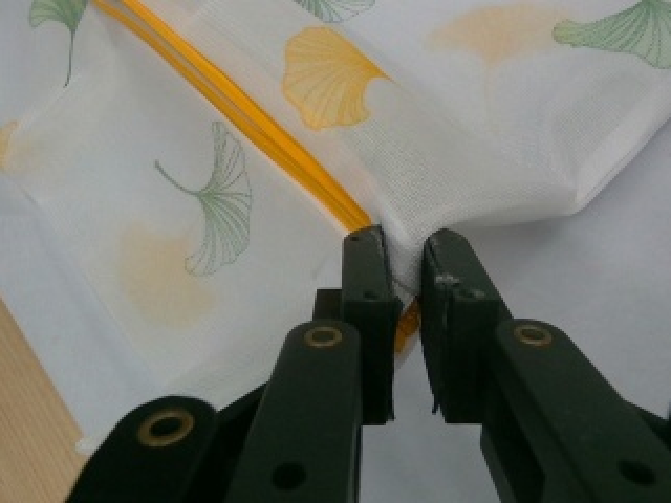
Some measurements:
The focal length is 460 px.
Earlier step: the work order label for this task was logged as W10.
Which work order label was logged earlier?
The work order label logged earlier was W10.
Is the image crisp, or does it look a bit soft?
The image looks a bit soft, with fine details slightly blurred.
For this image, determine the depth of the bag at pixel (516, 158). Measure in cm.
14.0
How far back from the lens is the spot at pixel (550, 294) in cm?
13.3
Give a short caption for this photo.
Robot gripper pinching a leaf-print mesh bag
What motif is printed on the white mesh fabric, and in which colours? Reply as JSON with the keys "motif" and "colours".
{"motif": "fan-shaped leaves", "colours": ["green", "yellow"]}
